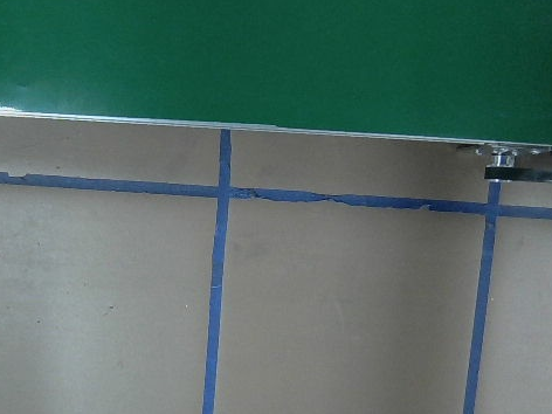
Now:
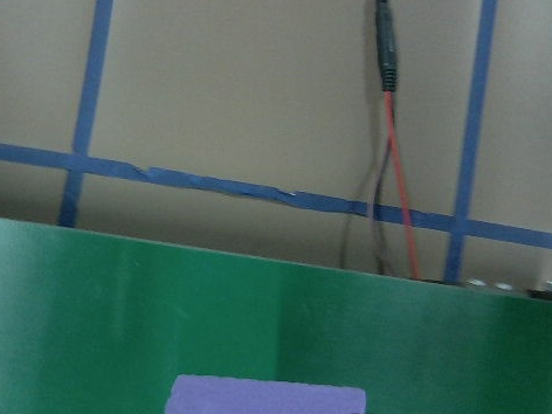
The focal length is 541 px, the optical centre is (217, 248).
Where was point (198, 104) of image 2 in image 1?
out of view
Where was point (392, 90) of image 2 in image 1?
out of view
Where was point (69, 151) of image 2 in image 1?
out of view
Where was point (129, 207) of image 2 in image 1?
out of view
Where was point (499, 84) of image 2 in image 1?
out of view
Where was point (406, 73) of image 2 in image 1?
out of view
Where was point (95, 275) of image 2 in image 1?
out of view
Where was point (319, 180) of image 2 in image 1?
out of view
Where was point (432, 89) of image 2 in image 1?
out of view
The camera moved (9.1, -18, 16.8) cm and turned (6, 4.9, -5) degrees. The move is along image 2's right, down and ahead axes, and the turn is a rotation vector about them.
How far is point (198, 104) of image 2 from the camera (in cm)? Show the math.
Match in image 1: out of view, so can't triangulate
Depth ≈ 32.7 cm
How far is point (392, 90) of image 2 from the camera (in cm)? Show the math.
Match in image 1: out of view, so can't triangulate
Depth ≈ 34.2 cm
